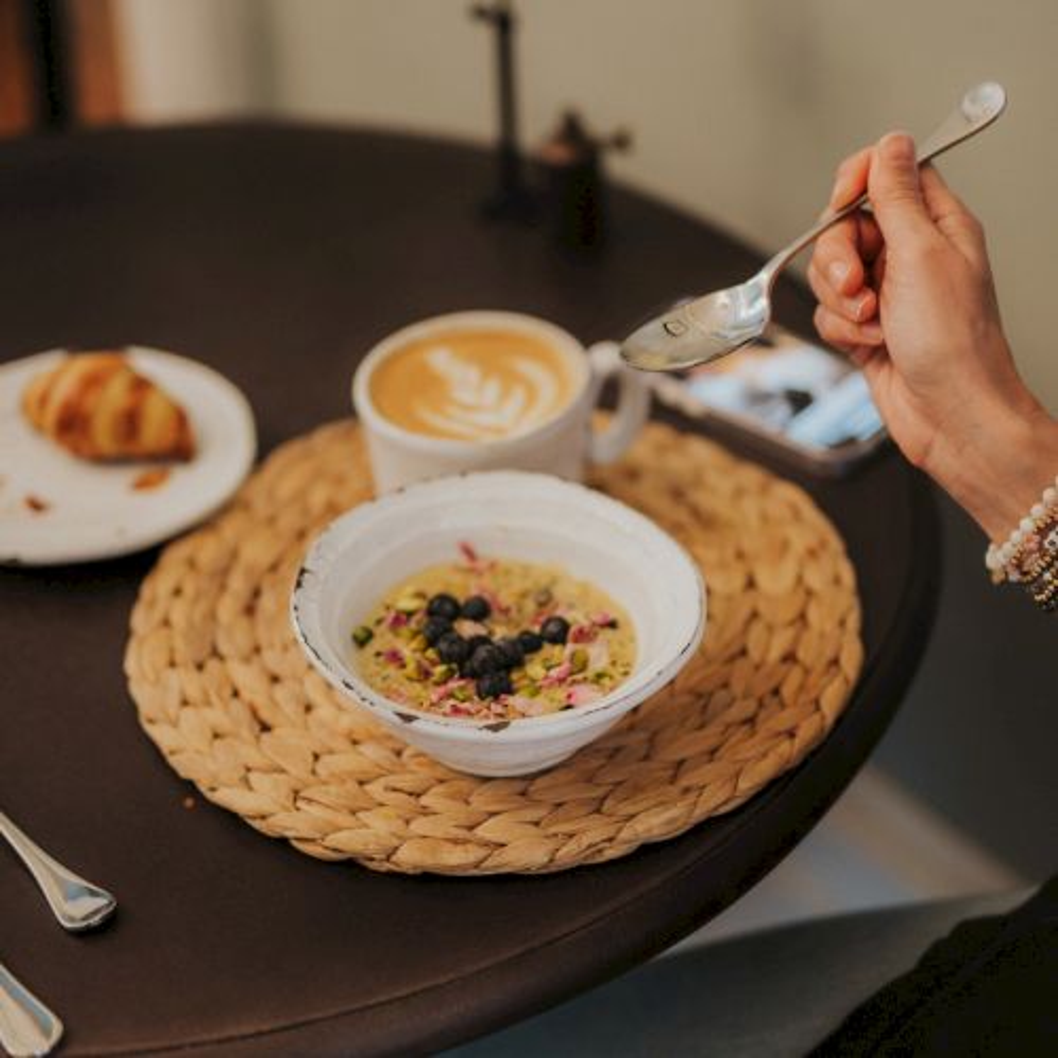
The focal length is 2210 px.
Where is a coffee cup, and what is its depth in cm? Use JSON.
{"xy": [491, 398], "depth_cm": 96.4}
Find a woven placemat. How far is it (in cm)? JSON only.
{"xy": [455, 817], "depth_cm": 83.0}
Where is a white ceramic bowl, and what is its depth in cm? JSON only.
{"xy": [506, 536], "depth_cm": 90.3}
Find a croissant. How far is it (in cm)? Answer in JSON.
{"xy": [106, 411], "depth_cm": 99.4}
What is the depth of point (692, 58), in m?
1.293
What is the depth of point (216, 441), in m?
1.017
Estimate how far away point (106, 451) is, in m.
0.998
